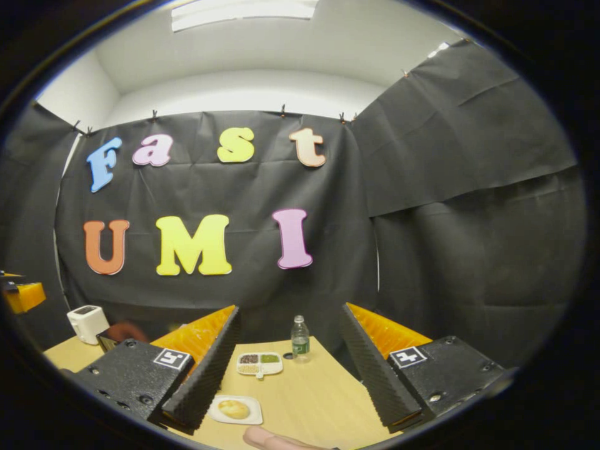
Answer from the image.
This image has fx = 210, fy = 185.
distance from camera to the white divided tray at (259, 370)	48.5 cm
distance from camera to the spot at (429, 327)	58.4 cm
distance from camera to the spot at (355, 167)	107.1 cm
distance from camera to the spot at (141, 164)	75.2 cm
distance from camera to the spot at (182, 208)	79.6 cm
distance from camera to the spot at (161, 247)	73.1 cm
